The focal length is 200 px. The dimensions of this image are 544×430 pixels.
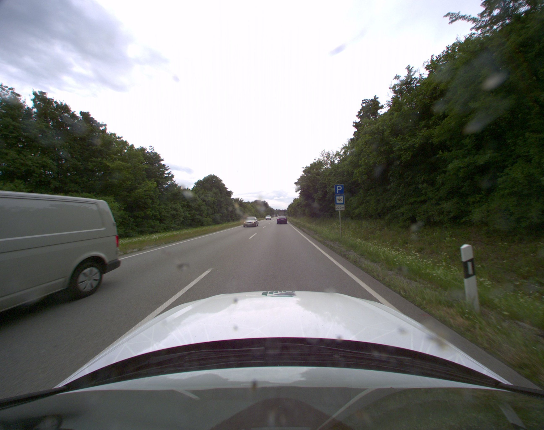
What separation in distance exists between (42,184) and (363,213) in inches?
1187

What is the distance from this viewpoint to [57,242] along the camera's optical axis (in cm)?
342

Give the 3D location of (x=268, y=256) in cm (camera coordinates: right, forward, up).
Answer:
(-28, 760, -157)

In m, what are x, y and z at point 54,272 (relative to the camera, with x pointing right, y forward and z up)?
(-3.61, 3.33, -0.94)

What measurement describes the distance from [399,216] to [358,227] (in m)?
4.28

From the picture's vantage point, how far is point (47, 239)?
3279mm

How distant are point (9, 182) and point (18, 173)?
305 centimetres

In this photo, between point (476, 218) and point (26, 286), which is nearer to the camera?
point (26, 286)

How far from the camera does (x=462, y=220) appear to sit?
24.3ft

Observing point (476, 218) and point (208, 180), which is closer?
point (476, 218)

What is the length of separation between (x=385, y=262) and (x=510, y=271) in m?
2.80

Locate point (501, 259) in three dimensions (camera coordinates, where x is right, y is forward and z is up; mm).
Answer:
(6148, 5537, -1227)

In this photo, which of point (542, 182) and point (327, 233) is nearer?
point (542, 182)

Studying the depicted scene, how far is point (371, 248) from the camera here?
327 inches

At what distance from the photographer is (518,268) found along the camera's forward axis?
4988 millimetres

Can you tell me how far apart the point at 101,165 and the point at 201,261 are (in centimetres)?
2292

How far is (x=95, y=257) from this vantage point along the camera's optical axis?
409cm

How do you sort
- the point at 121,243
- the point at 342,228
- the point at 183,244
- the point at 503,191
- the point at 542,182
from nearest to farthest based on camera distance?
the point at 121,243, the point at 542,182, the point at 503,191, the point at 183,244, the point at 342,228

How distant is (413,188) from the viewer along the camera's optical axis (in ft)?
36.8

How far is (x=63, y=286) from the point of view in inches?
138

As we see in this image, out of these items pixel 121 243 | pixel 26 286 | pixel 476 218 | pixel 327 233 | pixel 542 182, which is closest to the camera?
pixel 26 286

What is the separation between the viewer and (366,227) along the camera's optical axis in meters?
15.3

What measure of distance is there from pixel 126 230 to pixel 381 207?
14.8m
